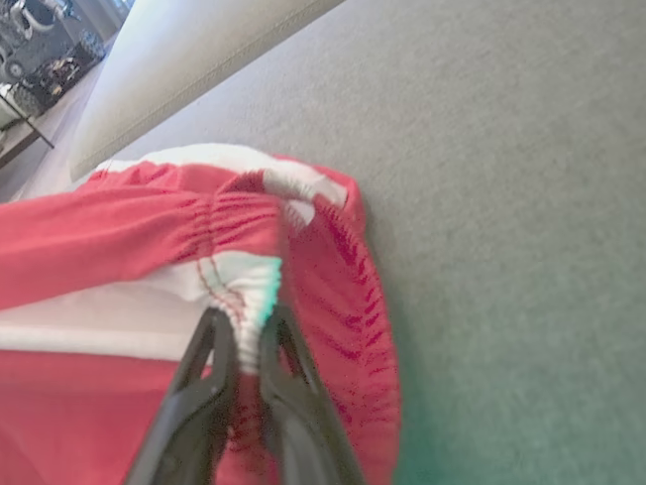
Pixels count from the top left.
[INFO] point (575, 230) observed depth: 166mm
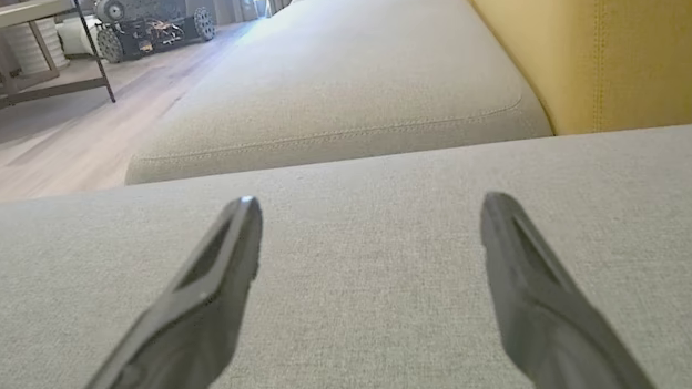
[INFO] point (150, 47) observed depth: 3347mm
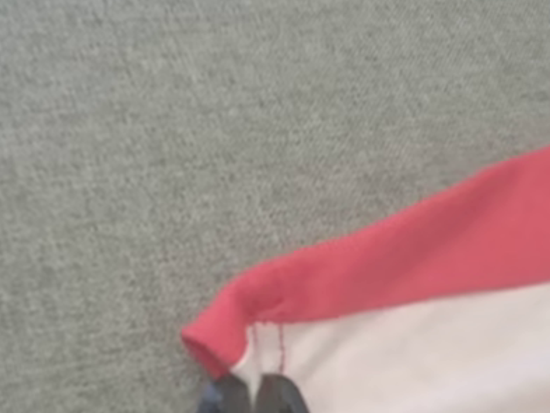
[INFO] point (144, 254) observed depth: 112mm
